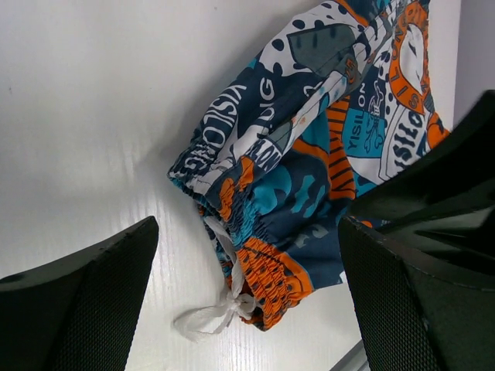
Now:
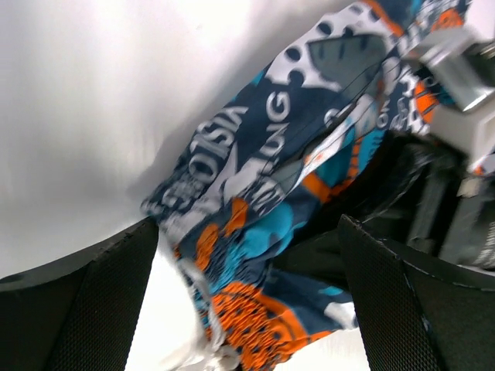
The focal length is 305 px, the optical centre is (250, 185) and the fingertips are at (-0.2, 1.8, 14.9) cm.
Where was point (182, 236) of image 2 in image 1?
[208, 188]
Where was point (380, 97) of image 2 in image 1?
[349, 72]
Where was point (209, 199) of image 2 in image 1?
[223, 159]
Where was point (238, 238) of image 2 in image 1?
[250, 196]
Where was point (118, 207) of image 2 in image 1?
[143, 178]
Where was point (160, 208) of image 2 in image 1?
[183, 173]
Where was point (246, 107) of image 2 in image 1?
[245, 86]
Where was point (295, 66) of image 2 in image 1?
[279, 54]
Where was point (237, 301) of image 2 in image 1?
[261, 260]
